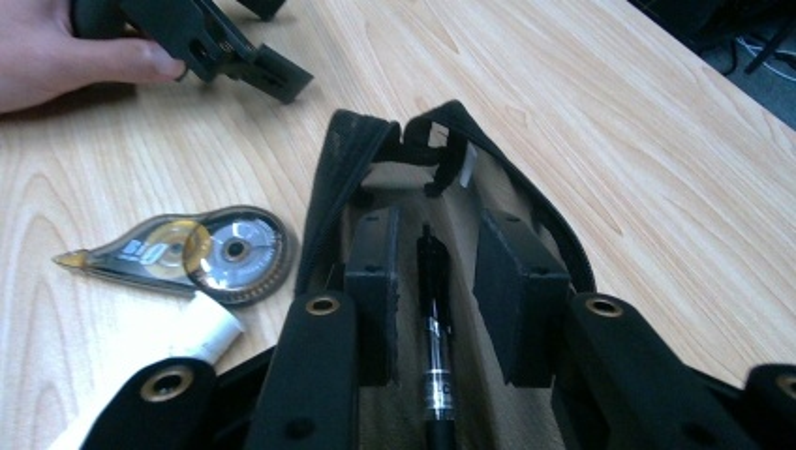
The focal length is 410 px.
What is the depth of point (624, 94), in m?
0.30
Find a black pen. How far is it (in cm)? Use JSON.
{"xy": [432, 345], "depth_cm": 17.9}
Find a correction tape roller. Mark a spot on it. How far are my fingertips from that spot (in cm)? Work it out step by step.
Where the fingertips would meet: at (429, 248), depth ≈ 11.2 cm
Correction tape roller: at (214, 250), depth ≈ 19.0 cm
Ahead = object depth − fingertip depth = 19.0 − 11.2 = 7.8 cm
Right of the fingertips ≈ -9.4 cm
Down from the fingertips ≈ 0.6 cm
Straight-line distance = √(ahead² + right² + down²) = √(7.8² + (-9.4)² + 0.6²) = 12.2 cm
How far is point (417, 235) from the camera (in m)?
0.22
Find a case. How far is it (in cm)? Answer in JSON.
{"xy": [329, 188], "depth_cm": 14.0}
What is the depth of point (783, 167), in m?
0.28
